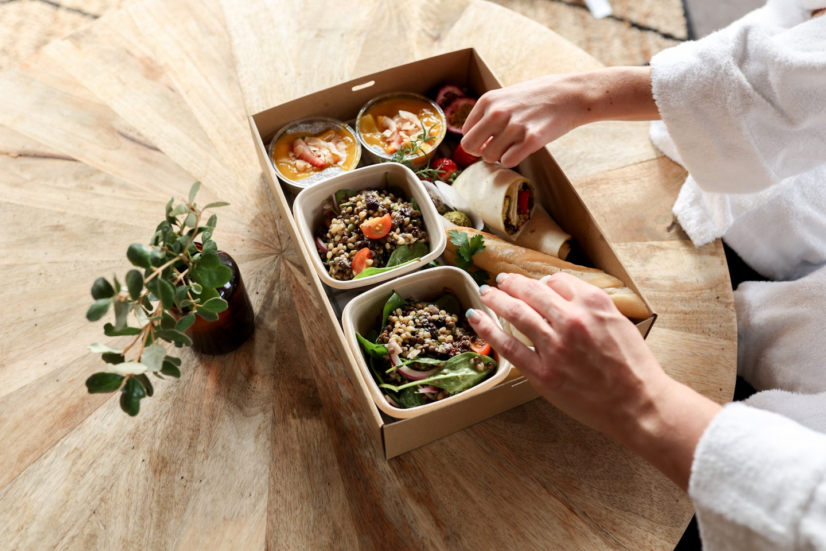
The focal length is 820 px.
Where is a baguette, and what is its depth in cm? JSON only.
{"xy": [545, 268], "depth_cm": 89.3}
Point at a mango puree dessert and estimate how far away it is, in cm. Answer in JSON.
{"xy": [315, 152], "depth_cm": 100.2}
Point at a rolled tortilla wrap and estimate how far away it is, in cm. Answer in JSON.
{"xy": [495, 195], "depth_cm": 93.0}
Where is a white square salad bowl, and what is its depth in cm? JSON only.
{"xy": [422, 291], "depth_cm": 88.0}
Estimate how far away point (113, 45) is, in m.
1.079
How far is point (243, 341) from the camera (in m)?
0.885
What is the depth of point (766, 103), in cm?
87.4
